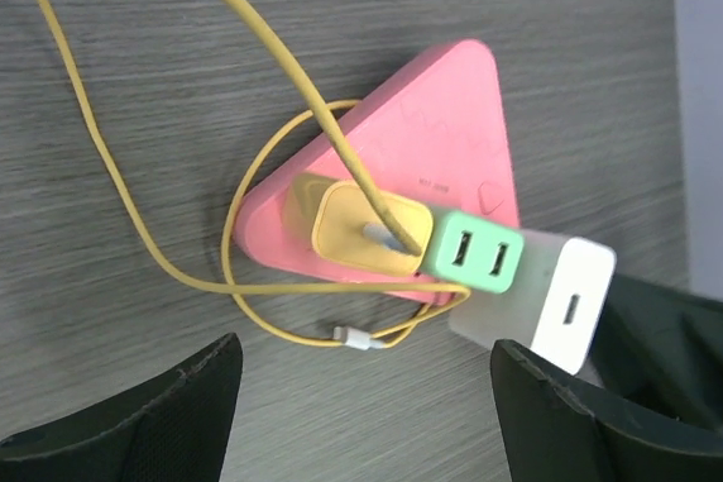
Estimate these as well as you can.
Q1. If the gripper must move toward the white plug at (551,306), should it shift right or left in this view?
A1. right

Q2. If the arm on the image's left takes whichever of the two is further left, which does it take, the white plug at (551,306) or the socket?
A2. the socket

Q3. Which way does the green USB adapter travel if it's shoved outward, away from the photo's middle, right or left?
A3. right

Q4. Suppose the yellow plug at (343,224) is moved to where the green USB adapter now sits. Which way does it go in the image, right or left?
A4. right

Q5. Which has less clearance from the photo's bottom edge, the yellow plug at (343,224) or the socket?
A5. the yellow plug

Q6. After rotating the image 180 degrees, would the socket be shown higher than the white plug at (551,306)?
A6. no

